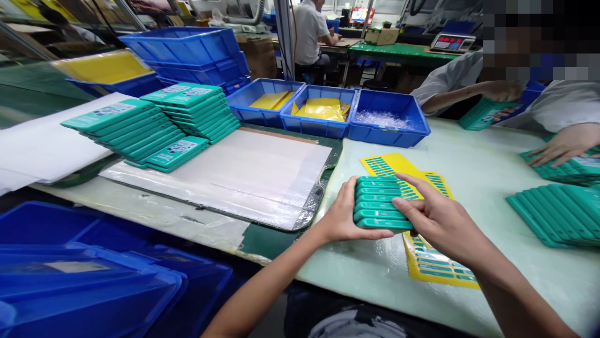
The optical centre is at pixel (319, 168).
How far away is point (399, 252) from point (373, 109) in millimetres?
737

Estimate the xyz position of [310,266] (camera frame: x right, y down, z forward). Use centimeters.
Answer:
(-1.7, 24.3, 28.2)

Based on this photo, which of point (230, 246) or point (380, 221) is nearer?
point (380, 221)

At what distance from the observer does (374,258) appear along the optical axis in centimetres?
29.3

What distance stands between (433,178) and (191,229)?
2.116 ft

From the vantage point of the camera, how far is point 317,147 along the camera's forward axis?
49.3cm

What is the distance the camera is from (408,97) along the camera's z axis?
2.159 feet

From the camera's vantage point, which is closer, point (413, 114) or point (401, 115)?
point (413, 114)

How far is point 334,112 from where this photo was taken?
61.2 centimetres

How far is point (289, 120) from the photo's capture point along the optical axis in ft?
1.71

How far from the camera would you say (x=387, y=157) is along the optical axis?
49.6 cm

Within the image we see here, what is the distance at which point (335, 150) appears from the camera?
488 mm

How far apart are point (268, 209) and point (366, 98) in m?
0.75

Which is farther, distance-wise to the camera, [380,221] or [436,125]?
[436,125]

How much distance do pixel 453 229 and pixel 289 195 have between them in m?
0.30

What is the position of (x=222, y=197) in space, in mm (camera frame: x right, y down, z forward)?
(-230, 90, 355)

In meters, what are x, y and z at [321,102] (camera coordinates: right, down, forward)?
(0.012, -0.419, 0.726)

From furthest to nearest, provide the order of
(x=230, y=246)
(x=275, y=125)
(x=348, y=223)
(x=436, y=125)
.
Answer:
(x=436, y=125)
(x=275, y=125)
(x=230, y=246)
(x=348, y=223)

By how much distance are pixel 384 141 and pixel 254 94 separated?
67.6 centimetres

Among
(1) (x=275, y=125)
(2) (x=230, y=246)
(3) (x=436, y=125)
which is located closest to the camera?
(2) (x=230, y=246)

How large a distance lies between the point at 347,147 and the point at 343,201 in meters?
0.32

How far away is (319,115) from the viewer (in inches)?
23.81

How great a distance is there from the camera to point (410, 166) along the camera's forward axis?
0.47 m
